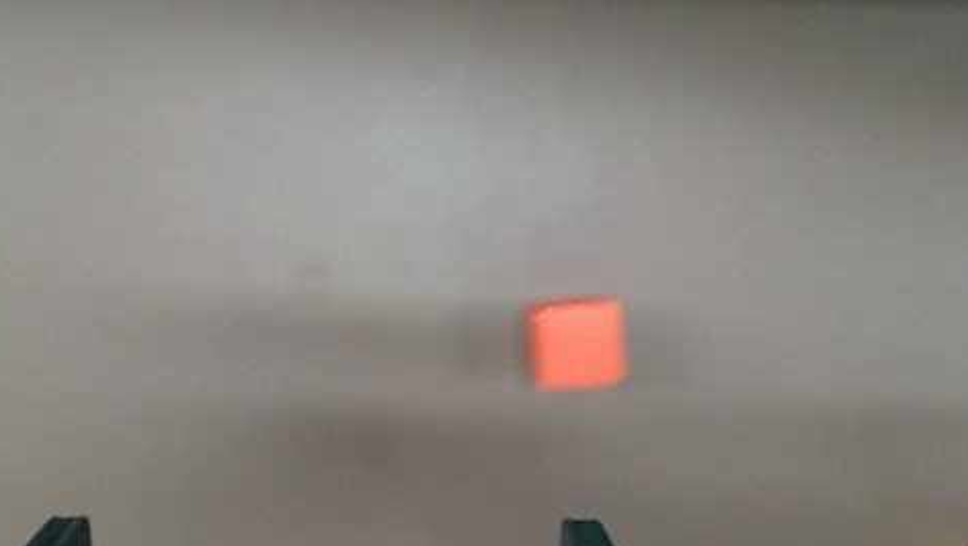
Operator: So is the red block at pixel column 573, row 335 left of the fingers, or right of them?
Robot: Right.
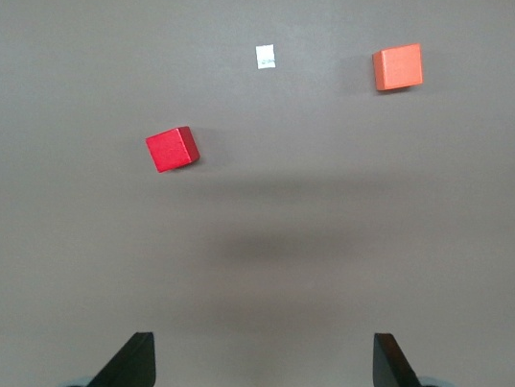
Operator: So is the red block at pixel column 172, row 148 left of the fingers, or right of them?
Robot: Left.
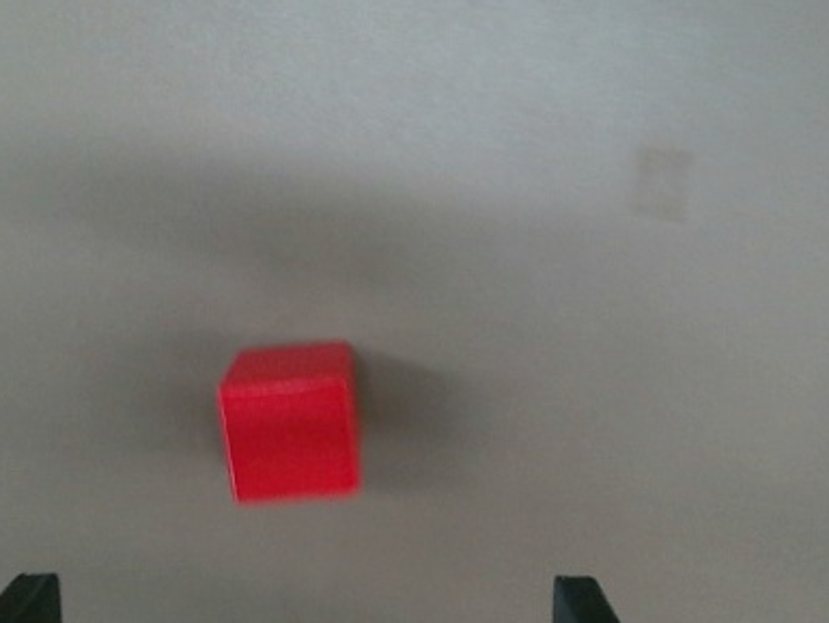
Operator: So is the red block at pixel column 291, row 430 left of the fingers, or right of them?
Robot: Left.
